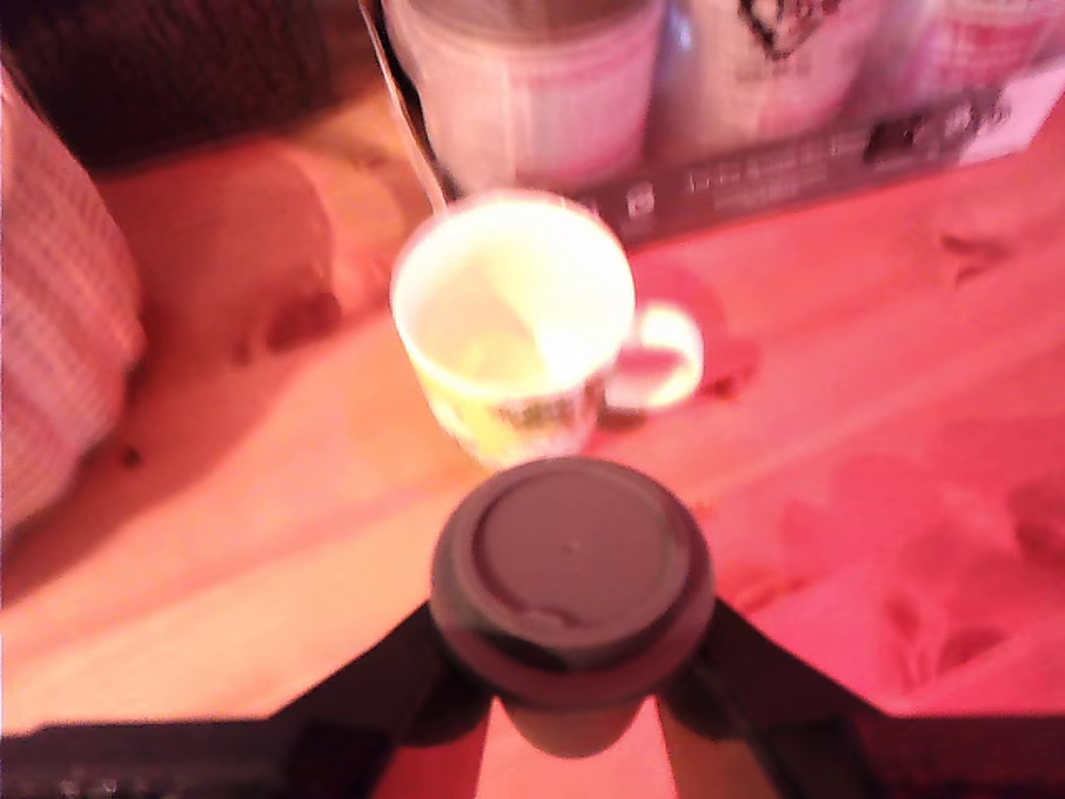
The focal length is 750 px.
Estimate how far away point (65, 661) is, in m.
0.274
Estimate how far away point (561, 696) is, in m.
0.082
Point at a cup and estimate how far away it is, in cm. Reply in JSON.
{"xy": [516, 312], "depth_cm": 31.2}
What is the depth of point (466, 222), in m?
0.272
